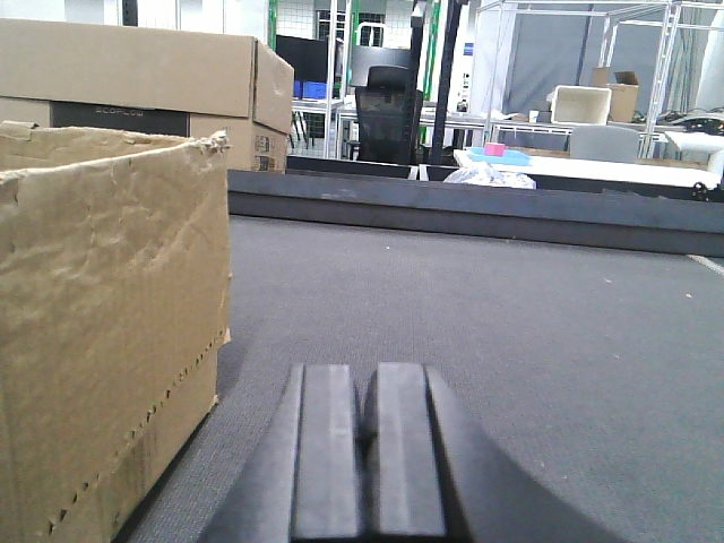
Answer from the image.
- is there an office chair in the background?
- yes, a black one
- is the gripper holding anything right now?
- no, it's empty
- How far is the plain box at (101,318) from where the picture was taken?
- 24.5 cm
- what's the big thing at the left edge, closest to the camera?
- a cardboard box
